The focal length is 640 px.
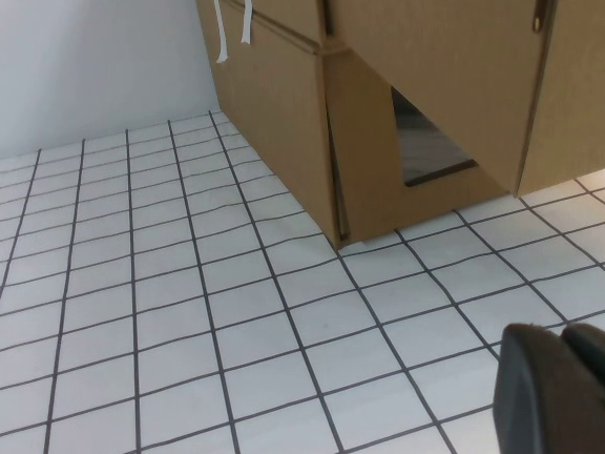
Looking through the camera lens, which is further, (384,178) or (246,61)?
(246,61)

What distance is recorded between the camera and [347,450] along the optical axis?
0.995ft

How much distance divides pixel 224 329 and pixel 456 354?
0.143m

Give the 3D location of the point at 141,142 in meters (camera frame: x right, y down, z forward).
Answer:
(-0.177, -0.093, 0.707)

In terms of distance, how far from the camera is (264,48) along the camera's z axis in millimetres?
471

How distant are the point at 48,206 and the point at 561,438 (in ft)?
1.939

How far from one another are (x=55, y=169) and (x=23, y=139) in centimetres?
6.8

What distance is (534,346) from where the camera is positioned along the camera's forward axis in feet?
0.341

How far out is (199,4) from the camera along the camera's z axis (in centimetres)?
65.3

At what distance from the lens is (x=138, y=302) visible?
44.2 cm

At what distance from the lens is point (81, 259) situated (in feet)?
1.668

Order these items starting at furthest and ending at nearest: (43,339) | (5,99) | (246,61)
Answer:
(5,99) → (246,61) → (43,339)

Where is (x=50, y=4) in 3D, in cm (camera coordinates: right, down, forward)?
(-24.8, -21.9, 64.3)

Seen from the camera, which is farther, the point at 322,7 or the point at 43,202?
the point at 43,202

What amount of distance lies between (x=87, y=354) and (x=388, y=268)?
0.199 metres

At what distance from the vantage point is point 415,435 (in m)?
0.304

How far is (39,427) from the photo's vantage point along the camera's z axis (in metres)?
0.355

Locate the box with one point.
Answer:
(394, 82)
